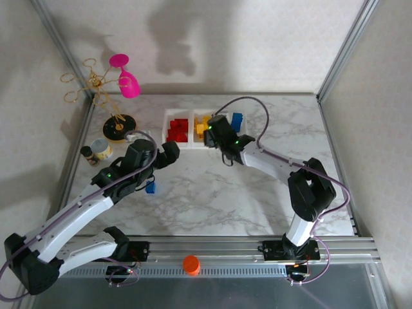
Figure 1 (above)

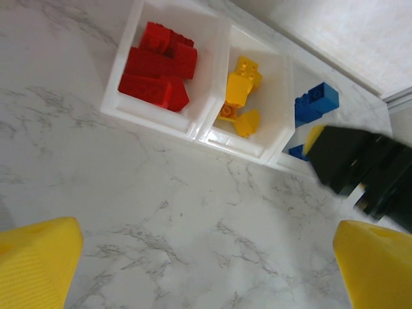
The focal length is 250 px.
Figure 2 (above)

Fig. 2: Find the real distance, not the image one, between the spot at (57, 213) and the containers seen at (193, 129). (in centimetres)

Around 17.7 cm.

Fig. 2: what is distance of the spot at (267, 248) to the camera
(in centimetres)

Around 37.7 cm.

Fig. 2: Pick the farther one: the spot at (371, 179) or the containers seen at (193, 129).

The containers seen at (193, 129).

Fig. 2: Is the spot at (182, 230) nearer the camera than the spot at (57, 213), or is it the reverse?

The spot at (57, 213).

